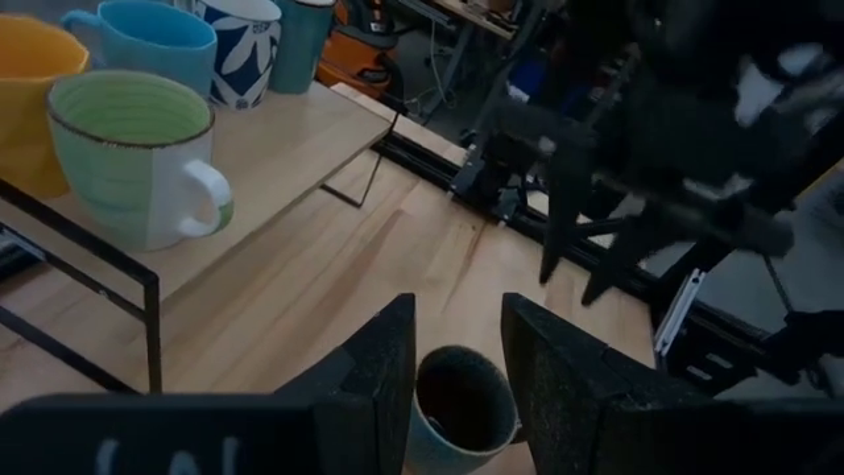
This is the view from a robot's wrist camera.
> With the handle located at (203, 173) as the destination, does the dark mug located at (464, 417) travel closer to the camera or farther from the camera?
closer
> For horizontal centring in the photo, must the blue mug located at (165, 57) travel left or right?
right
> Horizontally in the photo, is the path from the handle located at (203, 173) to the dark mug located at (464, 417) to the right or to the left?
right
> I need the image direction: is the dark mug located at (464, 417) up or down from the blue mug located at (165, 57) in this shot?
down
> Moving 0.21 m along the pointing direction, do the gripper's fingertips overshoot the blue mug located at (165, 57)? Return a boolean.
false
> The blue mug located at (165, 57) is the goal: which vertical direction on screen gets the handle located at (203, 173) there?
up
